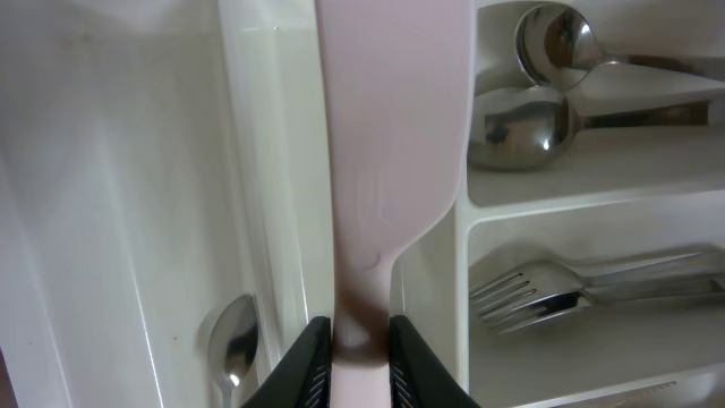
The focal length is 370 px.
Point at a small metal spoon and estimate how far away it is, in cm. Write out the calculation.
Location: (235, 332)
Opposite edges: (208, 345), (254, 354)
Size in the image = √((254 - 208)² + (354 - 345)²) = 47 px
Real size ≈ 2.5 cm
Depth = focal length · real size / size in the image = 370 · 2.5 / 47 = 19.7 cm
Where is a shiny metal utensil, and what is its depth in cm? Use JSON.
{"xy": [560, 52], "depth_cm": 18.4}
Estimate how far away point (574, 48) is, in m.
0.186
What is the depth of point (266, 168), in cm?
17.9
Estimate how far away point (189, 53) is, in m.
0.164
